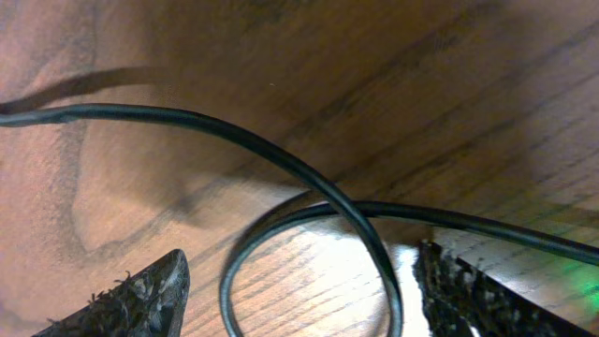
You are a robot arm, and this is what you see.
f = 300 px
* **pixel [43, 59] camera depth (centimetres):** 10
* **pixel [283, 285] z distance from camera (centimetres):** 11
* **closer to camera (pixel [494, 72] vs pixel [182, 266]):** pixel [494, 72]
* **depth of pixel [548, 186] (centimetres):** 8
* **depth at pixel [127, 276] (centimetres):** 13
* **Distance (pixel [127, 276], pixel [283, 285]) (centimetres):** 7
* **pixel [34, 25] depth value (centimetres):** 9
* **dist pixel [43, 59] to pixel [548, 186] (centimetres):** 15
